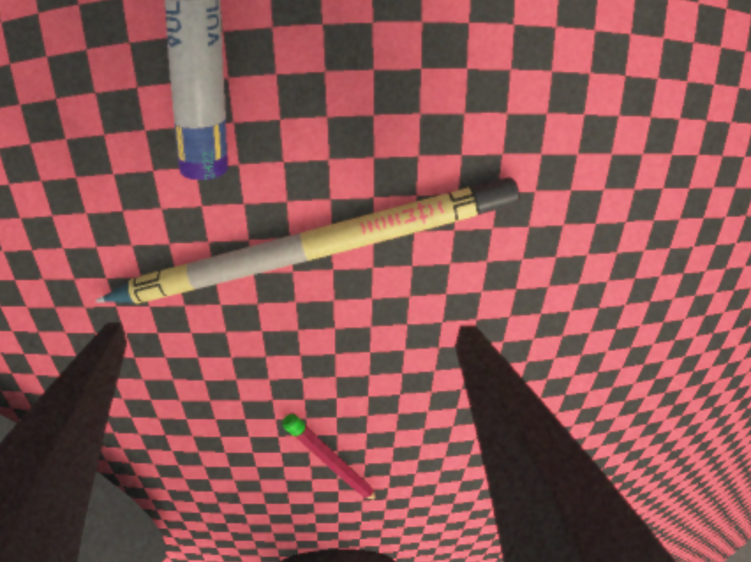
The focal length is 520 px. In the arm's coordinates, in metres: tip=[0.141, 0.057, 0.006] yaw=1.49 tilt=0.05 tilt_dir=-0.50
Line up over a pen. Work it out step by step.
Pen: pixel (319, 242)
Where the gripper would land: (294, 244)
Offset right in the image ≈ 0.008 m
Offset up in the image ≈ 0.002 m
Image right, in the arm's axes = (cos(yaw), sin(yaw)) = (cos(1.49), sin(1.49)) = (0.081, 0.997)
Image up, in the arm's axes = (-sin(yaw), cos(yaw)) = (-0.997, 0.081)
Move = offset right × image right + offset up × image up = 0.008 × (0.081, 0.997) + 0.002 × (-0.997, 0.081) = (-0.001, 0.008) m
Goal = tip + move = (0.141, 0.057) + (-0.001, 0.008) = (0.140, 0.065) m
Length of the move = √((-0.001)² + 0.008²) = 0.008 m
Already lined up (within 0.02 m)? 0.008 < 0.02, so yes
